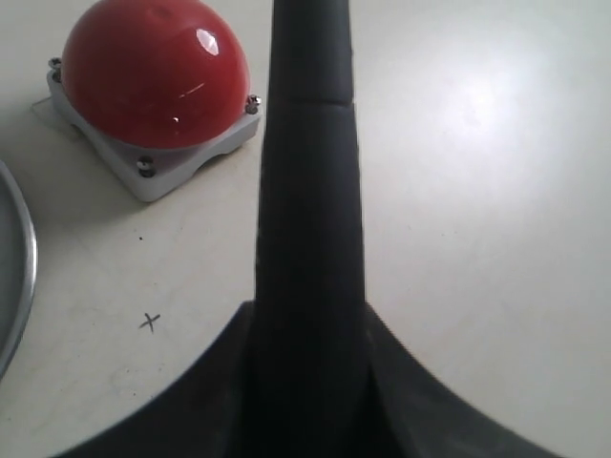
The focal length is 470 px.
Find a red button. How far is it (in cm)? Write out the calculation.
Pixel: (156, 71)
Endpoints: (62, 74), (247, 74)
Apparent size = 247 - 62 = 185 px
Real size: about 8.7 cm
Depth = focal length * real size / apparent size = 470 * 8.7 / 185 = 22.1 cm
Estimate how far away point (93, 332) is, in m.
0.215
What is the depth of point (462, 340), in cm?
27.2
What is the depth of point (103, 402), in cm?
20.4
